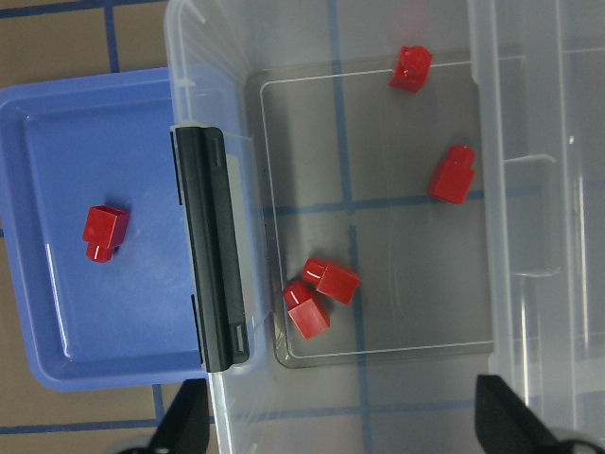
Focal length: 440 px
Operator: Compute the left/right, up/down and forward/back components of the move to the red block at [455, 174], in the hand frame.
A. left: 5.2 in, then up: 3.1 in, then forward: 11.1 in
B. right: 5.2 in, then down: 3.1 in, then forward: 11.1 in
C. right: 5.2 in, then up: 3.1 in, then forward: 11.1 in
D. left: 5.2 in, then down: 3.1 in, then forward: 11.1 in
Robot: C.
